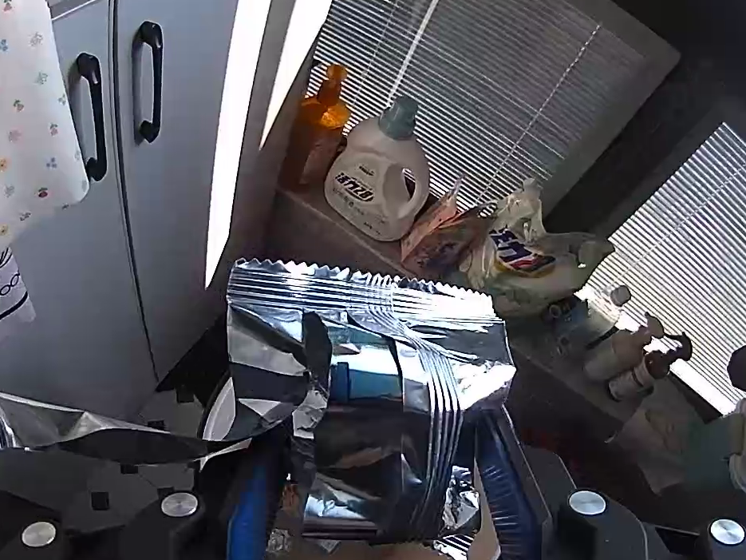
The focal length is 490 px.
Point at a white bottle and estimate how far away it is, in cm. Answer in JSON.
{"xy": [365, 185], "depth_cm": 77.7}
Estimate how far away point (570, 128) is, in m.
0.661
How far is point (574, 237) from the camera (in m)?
0.681
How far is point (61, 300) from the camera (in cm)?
42.1
